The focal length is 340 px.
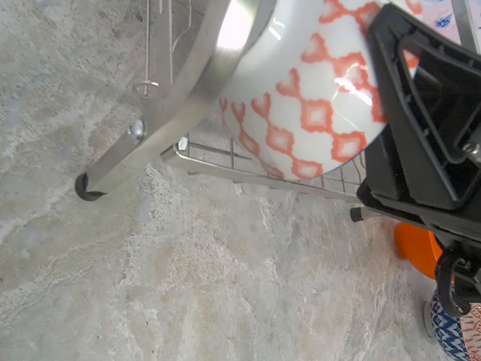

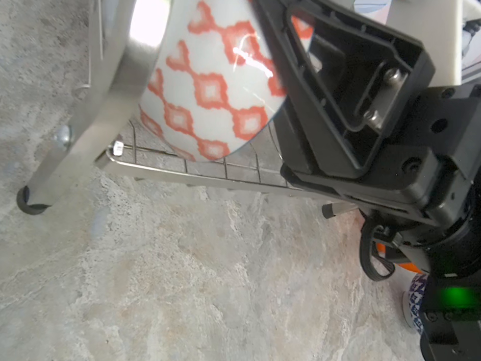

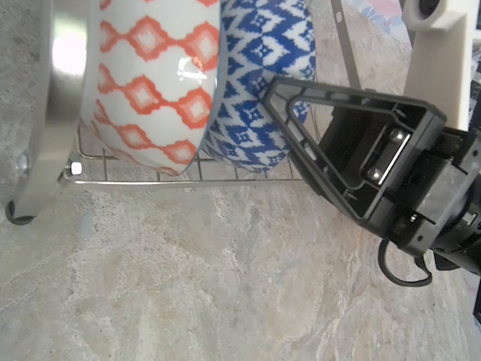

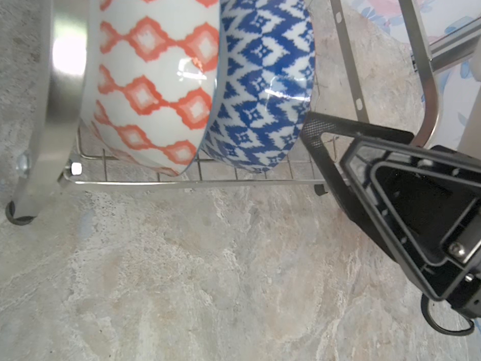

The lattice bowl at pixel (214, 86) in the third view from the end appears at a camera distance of 13.3 centimetres.
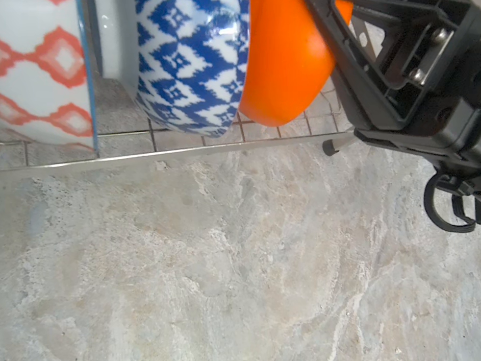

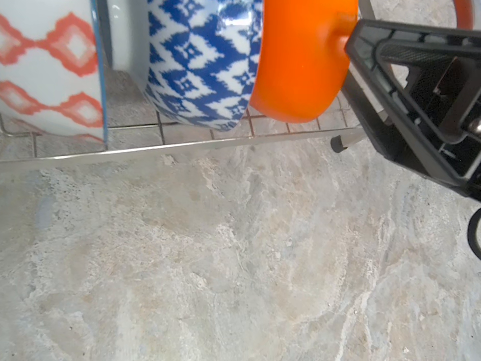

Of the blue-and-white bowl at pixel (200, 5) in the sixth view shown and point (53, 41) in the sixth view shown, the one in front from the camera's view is point (53, 41) in the sixth view shown.
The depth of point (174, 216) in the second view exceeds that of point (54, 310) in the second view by 7.0 centimetres.
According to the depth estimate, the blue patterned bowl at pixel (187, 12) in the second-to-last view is 13.6 centimetres from the camera.
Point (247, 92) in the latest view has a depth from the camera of 15.7 centimetres.
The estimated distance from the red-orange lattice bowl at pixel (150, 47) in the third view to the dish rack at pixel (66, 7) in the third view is 3.5 centimetres.
